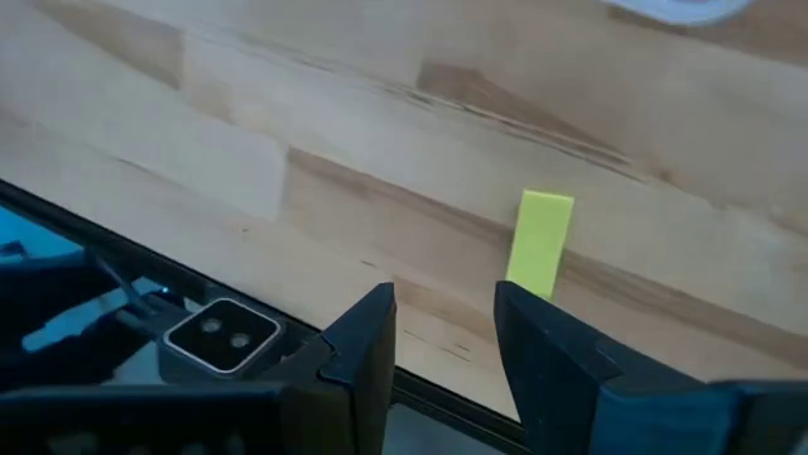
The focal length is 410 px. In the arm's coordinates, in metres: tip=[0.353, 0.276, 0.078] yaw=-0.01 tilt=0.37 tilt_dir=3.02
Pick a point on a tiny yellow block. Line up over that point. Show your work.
Tiny yellow block: pixel (542, 236)
Where the gripper would land: (499, 219)
Error right in the picture ≈ 0.018 m
Error up in the picture ≈ -0.006 m
Picture right, in the arm's axes = (cos(yaw), sin(yaw)) = (cos(-0.01), sin(-0.01)) = (1.000, -0.010)
Picture up, in the arm's axes = (-sin(yaw), cos(yaw)) = (0.010, 1.000)
Move = error right × picture right + error up × picture up = 0.018 × (1.000, -0.010) + (-0.006) × (0.010, 1.000) = (0.018, -0.006) m
Target = tip + move = (0.353, 0.276) + (0.018, -0.006) = (0.371, 0.270) m
Length of the move = √(0.018² + (-0.006)²) = 0.019 m
Lined up before moving (within 0.02 m)? 0.019 < 0.02, so yes
